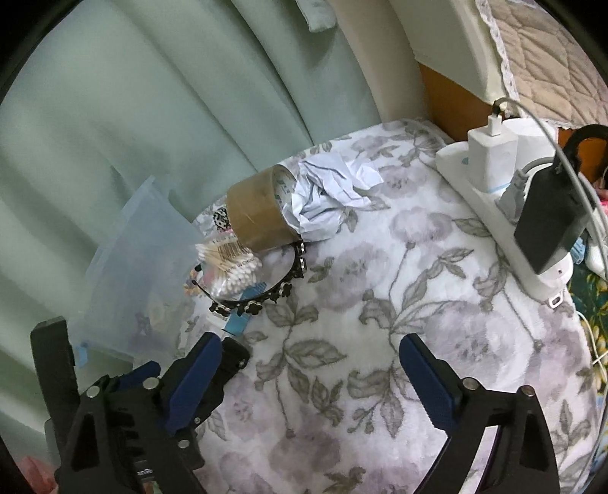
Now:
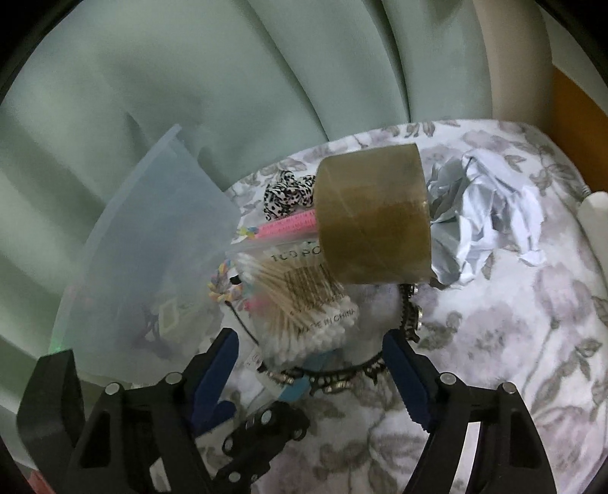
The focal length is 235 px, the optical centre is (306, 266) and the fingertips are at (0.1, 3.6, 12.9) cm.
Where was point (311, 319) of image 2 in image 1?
[229, 266]
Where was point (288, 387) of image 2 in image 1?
[230, 318]
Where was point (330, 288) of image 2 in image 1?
[241, 250]
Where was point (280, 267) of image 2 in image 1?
[216, 246]
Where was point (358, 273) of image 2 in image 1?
[256, 240]
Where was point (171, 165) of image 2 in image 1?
[150, 206]
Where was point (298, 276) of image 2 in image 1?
[225, 248]
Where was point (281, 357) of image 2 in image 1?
[218, 290]
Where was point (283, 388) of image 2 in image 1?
[227, 320]
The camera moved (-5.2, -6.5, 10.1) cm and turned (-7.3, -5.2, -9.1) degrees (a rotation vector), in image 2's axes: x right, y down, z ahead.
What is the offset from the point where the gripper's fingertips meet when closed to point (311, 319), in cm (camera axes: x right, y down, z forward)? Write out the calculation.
Same point in image 1: (229, 266)
Lens distortion: small
Without the rotation = (229, 266) rotated by (7.3, 5.2, 9.1) degrees = (255, 226)
Parallax in y = 226 - 319 = -93 px
Pixels from centre = 226 - 266 = -40 px
Depth = (focal length * move down - pixels from centre * move ahead) / parallax = (235 * (-6.5) - (-40) * 10.1) / (-93) = (-1527.5 - (-404)) / (-93) = -1123.5 / (-93) = 12.1 cm
Right of the camera = (x - centre x) * depth / focal length = (311 - 306) * 12.1 / 235 = 0.3 cm
Down from the camera = (y - centre y) * depth / focal length = (319 - 266) * 12.1 / 235 = 2.7 cm
Offset = (right, down, depth) - fingertips = (0.3, 2.7, 12.1) - (0.1, 3.6, 12.9) = (0.2, -0.9, -0.8) cm
Is that point where the fingertips would close? yes
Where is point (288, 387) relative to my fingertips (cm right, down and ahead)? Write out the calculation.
Same point in image 1: (230, 318)
Lens distortion: significant, but it mostly cancels in the depth
Without the rotation = (230, 318) rotated by (7.3, 5.2, 9.1) degrees = (249, 276)
Parallax in y = 276 - 387 = -111 px
Pixels from centre = 276 - 266 = 10 px
Depth = (focal length * move down - pixels from centre * move ahead) / parallax = (235 * (-6.5) - 10 * 10.1) / (-111) = (-1527.5 - 101) / (-111) = -1628.5 / (-111) = 14.7 cm
Right of the camera: about -1.2 cm
Down from the camera: about 8.4 cm
Offset = (right, down, depth) - fingertips = (-1.2, 8.4, 14.7) - (0.1, 3.6, 12.9) = (-1.3, 4.8, 1.8) cm
Is that point where the fingertips would close? no
